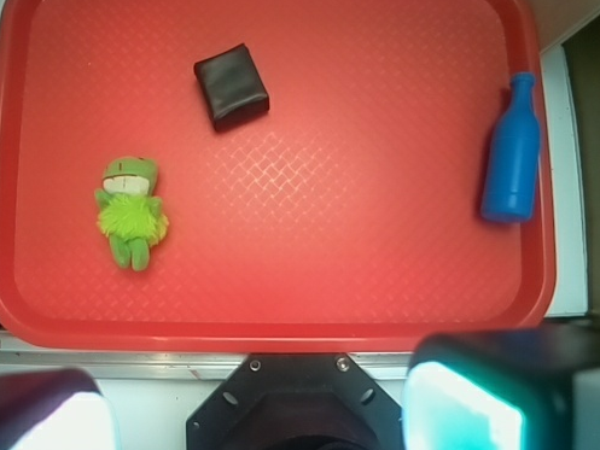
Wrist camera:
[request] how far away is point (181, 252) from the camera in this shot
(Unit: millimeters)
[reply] 275 mm from the camera.
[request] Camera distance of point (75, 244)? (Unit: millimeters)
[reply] Around 268 mm.
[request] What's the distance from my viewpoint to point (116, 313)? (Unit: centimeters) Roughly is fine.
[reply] It's about 26 cm away.
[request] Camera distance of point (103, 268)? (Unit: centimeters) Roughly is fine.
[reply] That's 27 cm.
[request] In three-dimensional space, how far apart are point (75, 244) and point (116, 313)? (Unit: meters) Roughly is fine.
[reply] Roughly 0.06 m.
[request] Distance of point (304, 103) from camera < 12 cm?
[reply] No.
